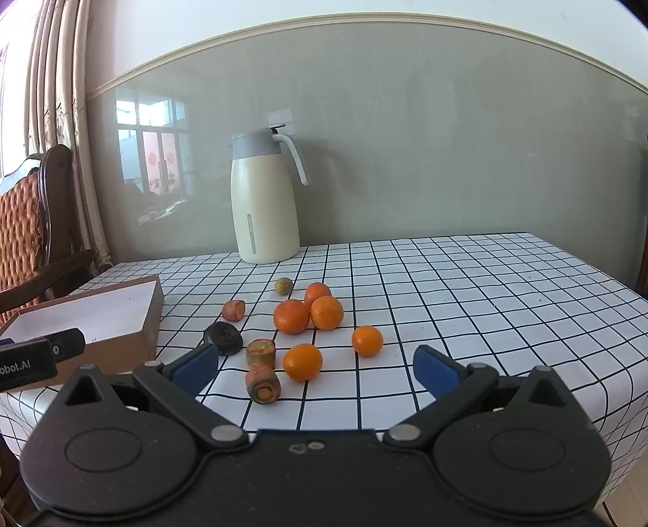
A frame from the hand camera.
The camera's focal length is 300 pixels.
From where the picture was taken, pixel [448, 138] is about 0.60 m away.
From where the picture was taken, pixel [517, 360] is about 0.24 m away.
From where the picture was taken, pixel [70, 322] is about 0.40 m away.
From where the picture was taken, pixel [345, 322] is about 0.36 m away.
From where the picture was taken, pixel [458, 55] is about 0.52 m away.
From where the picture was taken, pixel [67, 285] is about 0.61 m away.
